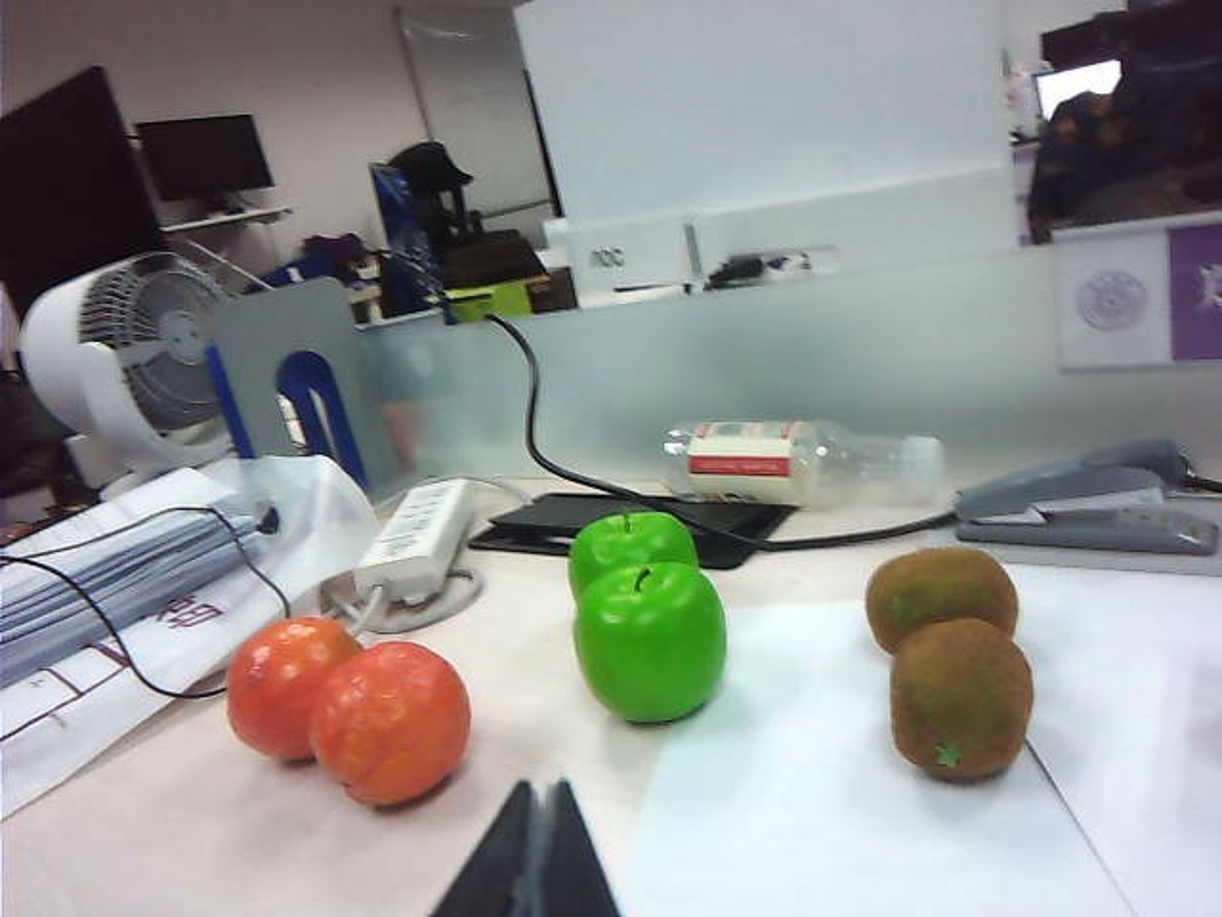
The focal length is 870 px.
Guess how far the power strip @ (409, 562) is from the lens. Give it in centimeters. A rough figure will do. Roughly 63 centimeters.
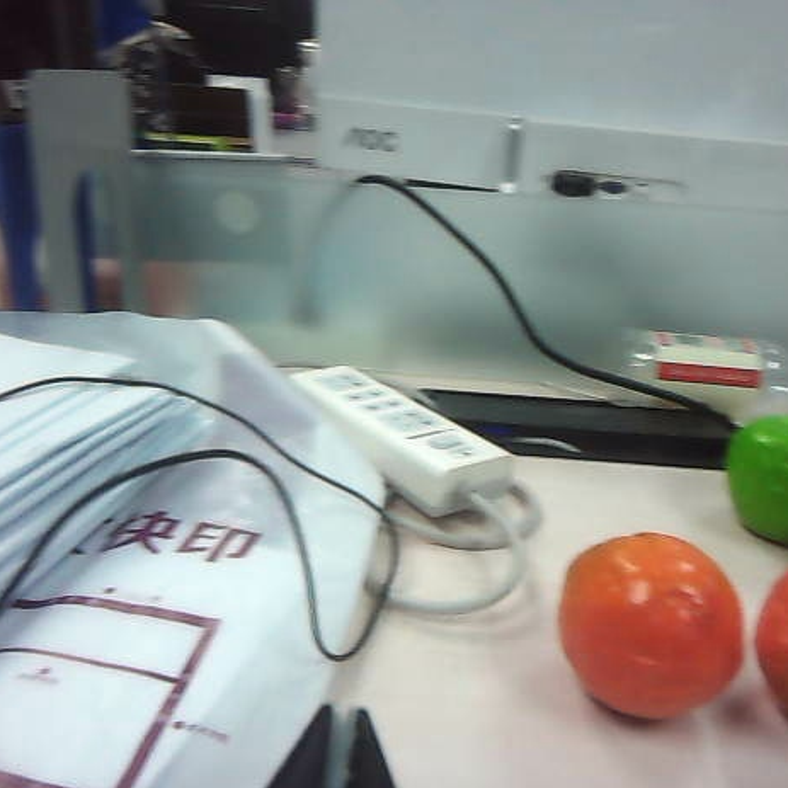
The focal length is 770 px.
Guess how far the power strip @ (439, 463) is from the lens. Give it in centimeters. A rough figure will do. Roughly 45 centimeters.
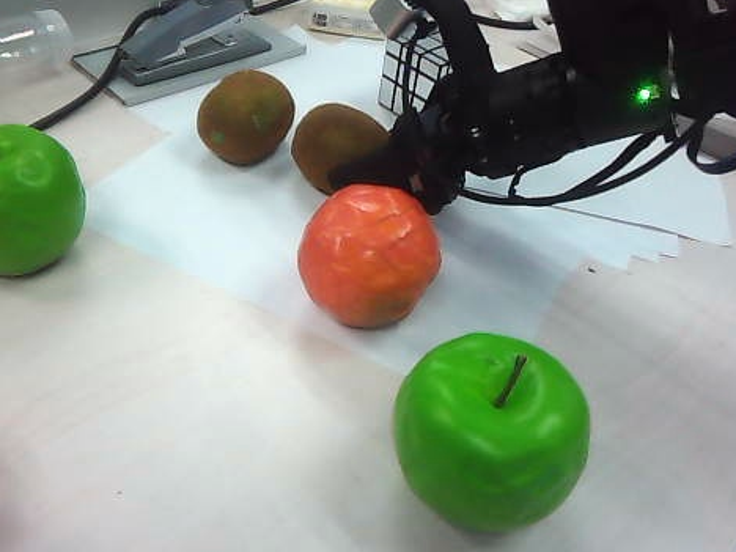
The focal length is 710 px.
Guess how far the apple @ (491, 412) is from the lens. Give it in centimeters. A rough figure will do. Roughly 28 centimeters.
